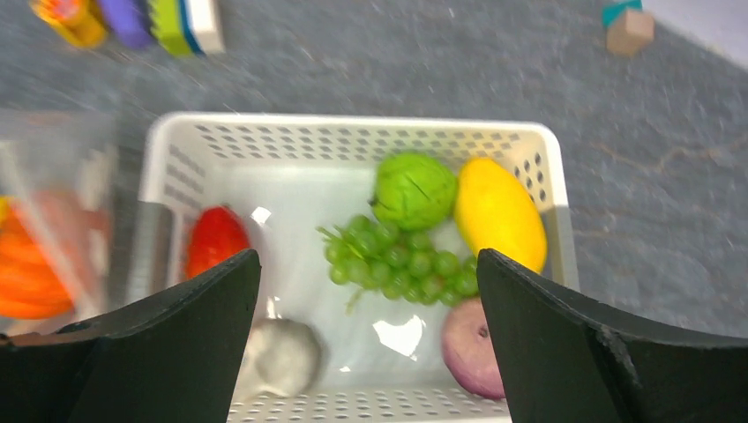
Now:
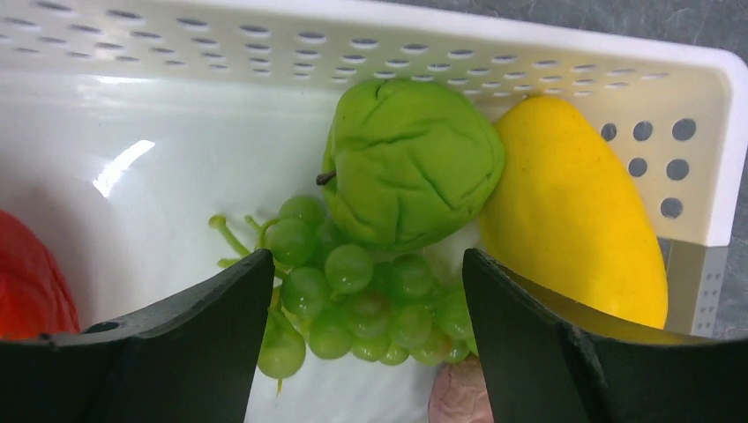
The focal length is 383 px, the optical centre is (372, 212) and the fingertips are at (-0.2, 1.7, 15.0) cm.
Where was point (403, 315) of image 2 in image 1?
[415, 257]
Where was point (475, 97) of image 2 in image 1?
[446, 161]
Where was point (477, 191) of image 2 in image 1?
[440, 192]
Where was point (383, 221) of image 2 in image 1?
[398, 206]
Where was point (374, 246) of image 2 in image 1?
[396, 221]
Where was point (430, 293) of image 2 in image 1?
[428, 248]
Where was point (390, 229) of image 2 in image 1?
[401, 209]
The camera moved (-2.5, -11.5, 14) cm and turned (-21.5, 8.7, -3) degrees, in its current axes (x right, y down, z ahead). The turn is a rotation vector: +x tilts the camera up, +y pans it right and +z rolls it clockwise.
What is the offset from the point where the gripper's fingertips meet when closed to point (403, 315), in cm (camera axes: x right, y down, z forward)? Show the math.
In image 1: (415, 257)
Lens distortion: small
With the camera's turn undone = (415, 257) rotated by (21.5, -8.7, 3) degrees = (358, 111)
Parallax in y = 111 - 315 = -204 px
Pixels from centre = 111 - 212 = -101 px
Depth = (focal length * move down - pixels from centre * move ahead) / parallax = (383 * (-11.5) - (-101) * 14) / (-204) = (-4404.5 - (-1414)) / (-204) = -2990.5 / (-204) = 14.7 cm
Right of the camera = (x - centre x) * depth / focal length = (403 - 372) * 14.7 / 383 = 1.2 cm
Down from the camera = (y - centre y) * depth / focal length = (315 - 212) * 14.7 / 383 = 4.0 cm
From the fingertips = (right, down, depth) - fingertips = (1.2, 4.0, 14.7) - (-0.2, 1.7, 15.0) = (1.4, 2.3, -0.3) cm
Between the fingers? maybe
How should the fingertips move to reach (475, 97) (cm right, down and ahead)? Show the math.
In image 1: (446, 161)
Lens distortion: small
With the camera's turn undone = (446, 161) rotated by (21.5, -8.7, 3) degrees = (399, 5)
Parallax in y = 5 - 97 = -92 px
Pixels from centre = 5 - 212 = -207 px
Depth = (focal length * move down - pixels from centre * move ahead) / parallax = (383 * (-11.5) - (-207) * 14) / (-92) = (-4404.5 - (-2898)) / (-92) = -1506.5 / (-92) = 16.4 cm
Right of the camera = (x - centre x) * depth / focal length = (475 - 372) * 16.4 / 383 = 4.4 cm
Down from the camera = (y - centre y) * depth / focal length = (97 - 212) * 16.4 / 383 = -4.9 cm
From the fingertips = (right, down, depth) - fingertips = (4.4, -4.9, 16.4) - (-0.2, 1.7, 15.0) = (4.6, -6.6, 1.4) cm
Between the fingers? no
